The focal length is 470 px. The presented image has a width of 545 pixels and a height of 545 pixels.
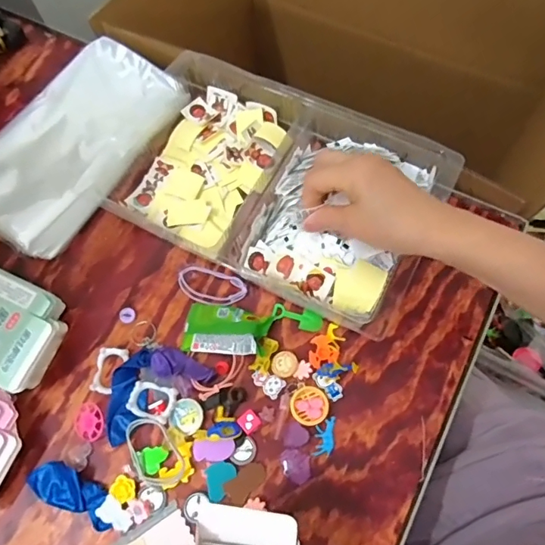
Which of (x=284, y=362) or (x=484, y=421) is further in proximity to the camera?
(x=484, y=421)

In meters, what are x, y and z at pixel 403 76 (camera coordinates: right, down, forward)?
(0.226, -0.340, 0.810)

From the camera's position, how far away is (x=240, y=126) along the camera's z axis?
1.709ft

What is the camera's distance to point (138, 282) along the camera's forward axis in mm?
474

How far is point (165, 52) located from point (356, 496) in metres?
0.521

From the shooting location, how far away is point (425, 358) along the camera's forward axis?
0.430 metres

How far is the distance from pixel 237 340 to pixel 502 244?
0.234 meters

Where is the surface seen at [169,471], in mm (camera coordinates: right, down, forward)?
(-88, 171, 400)

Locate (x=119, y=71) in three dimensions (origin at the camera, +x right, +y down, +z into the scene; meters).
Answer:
(-0.176, -0.232, 0.541)

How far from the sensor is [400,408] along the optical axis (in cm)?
41.5

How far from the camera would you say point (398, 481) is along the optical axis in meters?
0.390

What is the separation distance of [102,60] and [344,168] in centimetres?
35.4

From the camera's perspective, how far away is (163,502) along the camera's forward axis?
39.2cm

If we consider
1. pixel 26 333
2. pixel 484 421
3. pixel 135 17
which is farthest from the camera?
pixel 135 17

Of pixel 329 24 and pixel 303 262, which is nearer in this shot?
pixel 303 262

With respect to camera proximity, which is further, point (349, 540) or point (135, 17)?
point (135, 17)

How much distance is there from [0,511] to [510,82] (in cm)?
83.6

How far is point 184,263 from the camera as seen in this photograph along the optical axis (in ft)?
1.565

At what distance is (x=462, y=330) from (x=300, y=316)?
0.152m

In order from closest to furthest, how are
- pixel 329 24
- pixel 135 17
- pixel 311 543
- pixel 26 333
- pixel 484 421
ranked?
pixel 311 543 → pixel 26 333 → pixel 484 421 → pixel 135 17 → pixel 329 24

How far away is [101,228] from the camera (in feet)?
1.630

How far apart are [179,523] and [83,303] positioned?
0.739ft

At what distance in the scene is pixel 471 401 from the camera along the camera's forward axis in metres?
0.503
